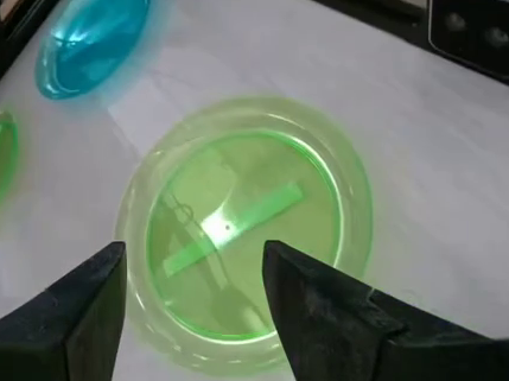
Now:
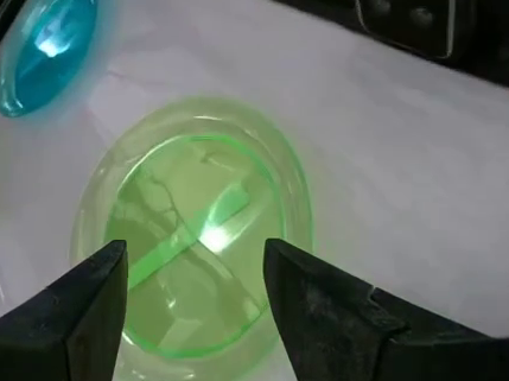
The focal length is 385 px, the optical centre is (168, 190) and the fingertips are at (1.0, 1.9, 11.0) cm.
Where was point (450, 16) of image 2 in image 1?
out of view
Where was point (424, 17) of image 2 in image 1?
[498, 38]
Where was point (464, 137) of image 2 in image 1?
out of view
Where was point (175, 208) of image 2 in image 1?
[226, 199]
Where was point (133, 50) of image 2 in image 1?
[182, 46]
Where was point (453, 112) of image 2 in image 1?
out of view
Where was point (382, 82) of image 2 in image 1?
[445, 96]
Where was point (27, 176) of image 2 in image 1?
[67, 158]
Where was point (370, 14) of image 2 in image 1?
[440, 31]
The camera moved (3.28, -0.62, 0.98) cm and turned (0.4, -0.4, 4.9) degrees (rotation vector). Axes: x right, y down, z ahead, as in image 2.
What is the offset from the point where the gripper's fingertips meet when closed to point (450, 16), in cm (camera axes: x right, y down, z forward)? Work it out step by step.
Same point in image 1: out of view, so can't triangulate
Depth by eye ≈ 13.9 cm
Right of the camera ≈ 10.3 cm
Down from the camera ≈ -6.4 cm
From the fingertips = (right, down, depth) - fingertips = (10.3, -6.4, 13.9) - (1.0, 1.9, 11.0) = (9.3, -8.3, 2.9) cm
Between the fingers? no
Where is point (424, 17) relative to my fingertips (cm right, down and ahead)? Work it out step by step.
Same point in image 1: (498, 38)
Lens distortion: small
Corrected for the turn = (498, 38) rotated by (-0.4, 0.4, -4.9) degrees = (488, 12)
Disparity in x = 488 - 424 = 64 px
Pixels from centre = 488 - 168 = 320 px
Depth = (focal length × move right - pixels from centre × move ahead) / disparity = (385 × 3.28 - 320 × 0.98) / 64 = (1262.8 - 313.6) / 64 = 949.2 / 64 = 14.8 cm
Right of the camera ≈ 10.0 cm
Down from the camera ≈ -6.8 cm
From the fingertips = (right, down, depth) - fingertips = (10.0, -6.8, 14.8) - (1.0, 1.9, 11.0) = (9.0, -8.7, 3.8) cm
Between the fingers? no
